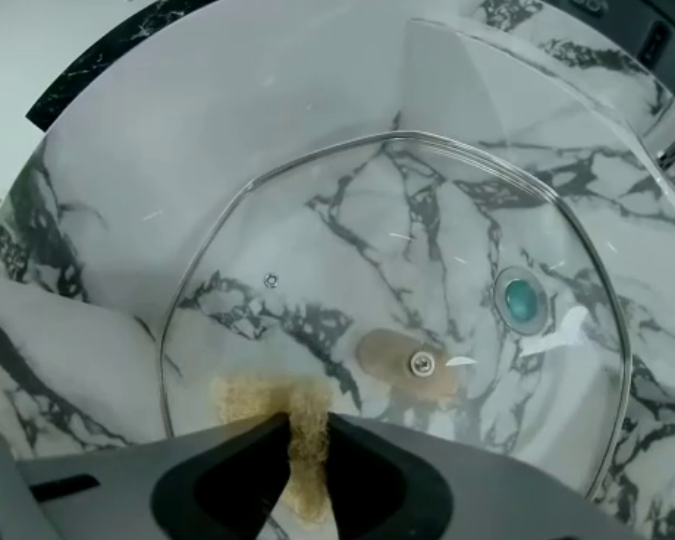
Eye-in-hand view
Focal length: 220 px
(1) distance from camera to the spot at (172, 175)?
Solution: Roughly 4.1 inches.
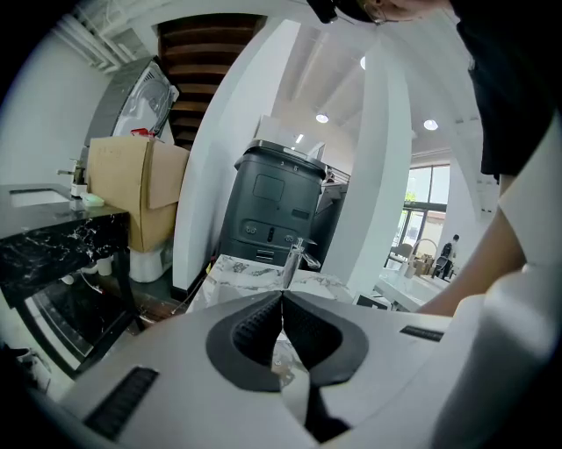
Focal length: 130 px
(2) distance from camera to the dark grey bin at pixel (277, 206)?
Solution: Roughly 28.7 inches.
